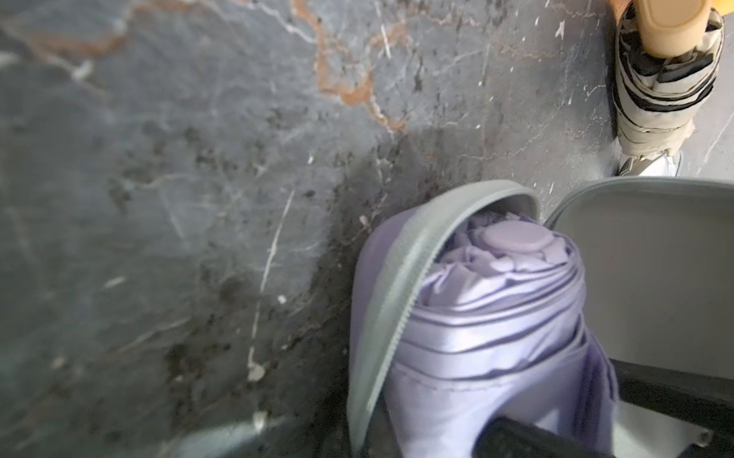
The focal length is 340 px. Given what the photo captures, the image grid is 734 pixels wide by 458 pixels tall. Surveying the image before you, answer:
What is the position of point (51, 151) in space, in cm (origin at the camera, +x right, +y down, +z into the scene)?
(-3.9, -0.9, 4.1)

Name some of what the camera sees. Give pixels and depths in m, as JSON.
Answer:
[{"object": "lilac umbrella", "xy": [494, 332], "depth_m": 0.079}, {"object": "beige umbrella", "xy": [664, 71], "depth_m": 0.199}]

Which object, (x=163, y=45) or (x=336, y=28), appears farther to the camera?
(x=336, y=28)

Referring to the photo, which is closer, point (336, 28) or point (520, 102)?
point (336, 28)

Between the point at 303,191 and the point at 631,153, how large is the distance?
34.3 centimetres

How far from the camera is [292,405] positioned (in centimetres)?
8.3

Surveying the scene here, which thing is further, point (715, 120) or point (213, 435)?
point (715, 120)

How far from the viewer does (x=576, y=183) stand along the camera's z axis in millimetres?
249

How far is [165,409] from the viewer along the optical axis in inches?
2.35

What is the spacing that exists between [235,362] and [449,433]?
0.05m

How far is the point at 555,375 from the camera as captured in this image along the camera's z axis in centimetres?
8.7

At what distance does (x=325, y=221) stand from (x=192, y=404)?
0.138ft

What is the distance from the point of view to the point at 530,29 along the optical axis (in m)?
0.13

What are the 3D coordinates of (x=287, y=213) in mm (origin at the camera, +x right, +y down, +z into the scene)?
(-16, -3, 69)

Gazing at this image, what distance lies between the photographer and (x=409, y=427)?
0.262ft

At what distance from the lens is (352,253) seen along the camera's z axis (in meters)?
0.09

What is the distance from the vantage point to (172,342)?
0.190 ft

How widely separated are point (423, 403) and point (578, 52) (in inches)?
7.51
